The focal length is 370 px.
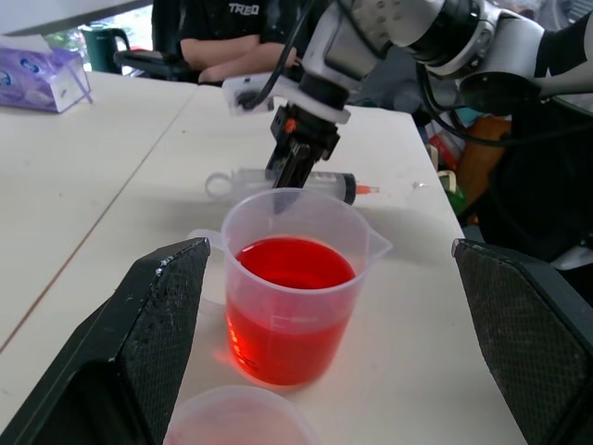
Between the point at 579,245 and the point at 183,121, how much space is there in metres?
0.853

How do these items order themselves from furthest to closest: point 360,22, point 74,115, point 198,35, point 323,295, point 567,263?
1. point 198,35
2. point 567,263
3. point 74,115
4. point 360,22
5. point 323,295

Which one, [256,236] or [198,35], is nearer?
[256,236]

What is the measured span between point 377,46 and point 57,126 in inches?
16.35

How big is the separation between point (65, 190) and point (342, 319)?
32.0 centimetres

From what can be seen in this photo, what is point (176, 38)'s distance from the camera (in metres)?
1.108

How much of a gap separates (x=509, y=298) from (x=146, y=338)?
0.235 feet

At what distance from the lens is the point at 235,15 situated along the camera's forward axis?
1002 millimetres

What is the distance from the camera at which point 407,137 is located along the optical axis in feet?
1.904

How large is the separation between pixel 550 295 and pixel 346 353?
0.752ft

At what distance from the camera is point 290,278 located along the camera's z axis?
0.249 meters

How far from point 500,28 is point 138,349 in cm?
35.9

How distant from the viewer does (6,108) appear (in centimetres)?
49.0

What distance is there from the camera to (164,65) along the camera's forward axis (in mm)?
1003

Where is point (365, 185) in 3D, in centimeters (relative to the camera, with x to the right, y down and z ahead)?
(8.7, -4.9, 45.9)

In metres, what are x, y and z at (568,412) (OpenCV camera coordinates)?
(0.046, 0.032, 0.061)

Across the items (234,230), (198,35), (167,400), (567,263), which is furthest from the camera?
(198,35)

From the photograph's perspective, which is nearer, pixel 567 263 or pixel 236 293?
pixel 236 293

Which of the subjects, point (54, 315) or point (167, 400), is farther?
point (54, 315)

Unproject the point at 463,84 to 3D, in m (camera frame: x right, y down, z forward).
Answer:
(0.148, -0.124, 0.319)

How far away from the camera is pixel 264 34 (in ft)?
3.287

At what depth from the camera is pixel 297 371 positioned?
0.233m

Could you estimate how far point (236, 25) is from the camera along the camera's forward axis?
1014 millimetres
